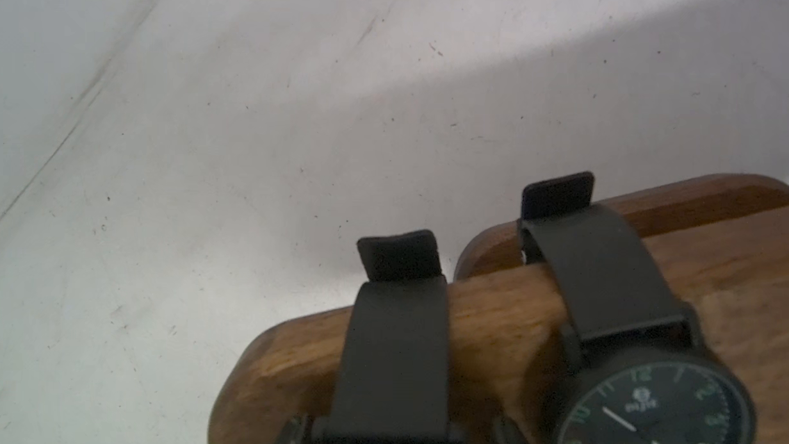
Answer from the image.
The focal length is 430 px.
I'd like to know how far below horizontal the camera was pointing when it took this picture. 80°.
